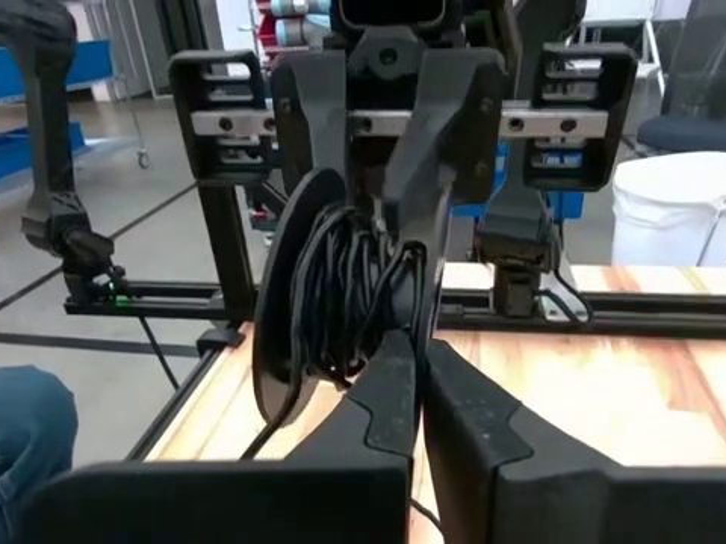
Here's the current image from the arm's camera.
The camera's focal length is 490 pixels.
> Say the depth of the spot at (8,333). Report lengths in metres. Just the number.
2.13
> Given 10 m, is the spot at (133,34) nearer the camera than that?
Yes
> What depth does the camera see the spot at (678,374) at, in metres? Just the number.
0.50
